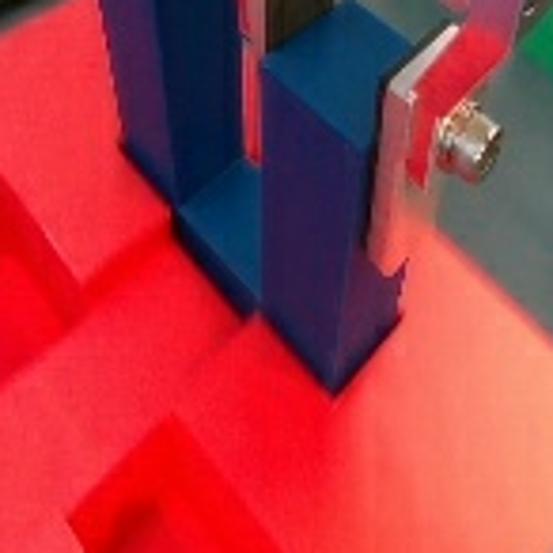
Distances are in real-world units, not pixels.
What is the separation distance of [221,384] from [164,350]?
2.4 centimetres

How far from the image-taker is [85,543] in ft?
0.560

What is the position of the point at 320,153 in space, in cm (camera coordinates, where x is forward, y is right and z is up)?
(13.0, 1.0, 2.0)

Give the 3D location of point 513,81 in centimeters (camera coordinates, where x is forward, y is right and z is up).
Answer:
(34.0, 13.8, 8.5)

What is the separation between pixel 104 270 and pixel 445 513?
0.373 feet

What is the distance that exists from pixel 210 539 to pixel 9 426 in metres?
0.065

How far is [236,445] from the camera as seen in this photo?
0.159 metres

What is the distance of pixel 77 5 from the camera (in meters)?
0.244

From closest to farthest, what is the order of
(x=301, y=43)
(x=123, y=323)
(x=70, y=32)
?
(x=301, y=43)
(x=123, y=323)
(x=70, y=32)

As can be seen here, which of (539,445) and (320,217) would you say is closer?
(320,217)

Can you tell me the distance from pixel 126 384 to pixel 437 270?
102mm

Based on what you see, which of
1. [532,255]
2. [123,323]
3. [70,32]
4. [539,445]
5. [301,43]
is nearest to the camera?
[301,43]

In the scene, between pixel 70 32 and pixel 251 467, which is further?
pixel 70 32

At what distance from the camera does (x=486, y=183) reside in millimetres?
296

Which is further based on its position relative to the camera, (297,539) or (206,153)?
(206,153)

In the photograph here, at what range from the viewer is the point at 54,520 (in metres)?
0.146

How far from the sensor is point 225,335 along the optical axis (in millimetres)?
187

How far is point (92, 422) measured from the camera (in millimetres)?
170

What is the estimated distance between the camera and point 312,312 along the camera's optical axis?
0.160m

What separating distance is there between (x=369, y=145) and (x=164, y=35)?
0.073m

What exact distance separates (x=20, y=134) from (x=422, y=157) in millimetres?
150

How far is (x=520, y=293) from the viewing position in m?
0.264

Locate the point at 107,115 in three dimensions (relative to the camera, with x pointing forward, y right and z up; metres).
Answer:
(0.216, -0.060, 0.043)
